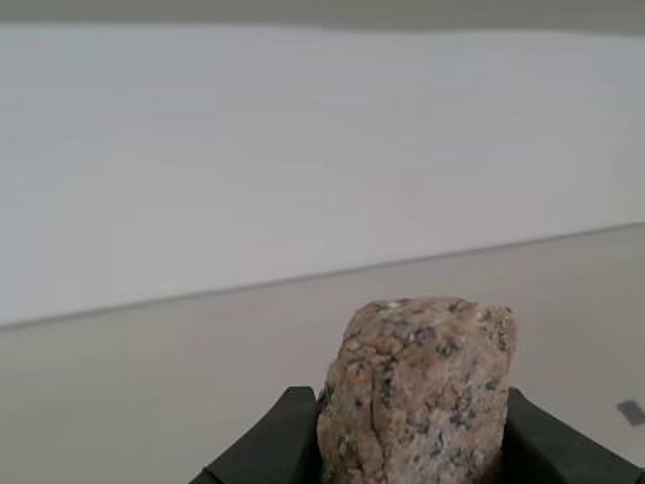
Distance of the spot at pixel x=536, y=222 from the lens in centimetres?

75.3

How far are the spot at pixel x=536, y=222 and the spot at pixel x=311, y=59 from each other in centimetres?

37.0

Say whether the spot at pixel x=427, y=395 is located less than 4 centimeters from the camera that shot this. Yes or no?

no

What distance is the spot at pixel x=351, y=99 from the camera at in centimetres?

54.5

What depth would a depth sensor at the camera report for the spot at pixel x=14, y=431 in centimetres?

46.8

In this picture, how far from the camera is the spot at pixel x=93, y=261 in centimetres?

53.6

